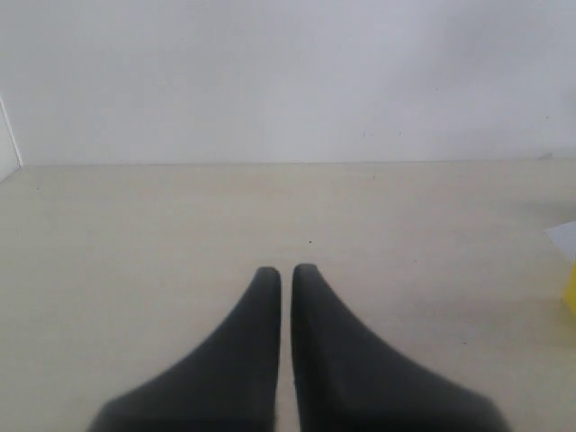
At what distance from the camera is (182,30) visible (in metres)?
0.58

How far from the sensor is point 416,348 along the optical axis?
0.36 m

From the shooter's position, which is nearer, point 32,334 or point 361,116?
point 32,334

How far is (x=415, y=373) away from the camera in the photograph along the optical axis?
0.07 metres

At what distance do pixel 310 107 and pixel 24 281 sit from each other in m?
0.41

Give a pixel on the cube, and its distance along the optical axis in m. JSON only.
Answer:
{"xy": [571, 287], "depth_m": 0.415}

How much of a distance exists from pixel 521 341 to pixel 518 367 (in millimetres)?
32

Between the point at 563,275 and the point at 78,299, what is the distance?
0.48m

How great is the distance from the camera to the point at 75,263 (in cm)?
45.6

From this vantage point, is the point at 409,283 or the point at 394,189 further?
the point at 394,189

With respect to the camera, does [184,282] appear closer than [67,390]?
No

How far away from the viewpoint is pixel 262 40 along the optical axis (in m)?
0.58

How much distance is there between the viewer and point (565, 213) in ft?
1.87

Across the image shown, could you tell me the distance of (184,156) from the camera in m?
0.68

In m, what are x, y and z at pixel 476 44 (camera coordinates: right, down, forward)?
(0.250, -0.199, 0.587)

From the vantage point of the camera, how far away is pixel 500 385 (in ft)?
1.10

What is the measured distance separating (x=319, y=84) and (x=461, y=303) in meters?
0.35

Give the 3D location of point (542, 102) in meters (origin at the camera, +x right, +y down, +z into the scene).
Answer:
(0.360, -0.132, 0.629)
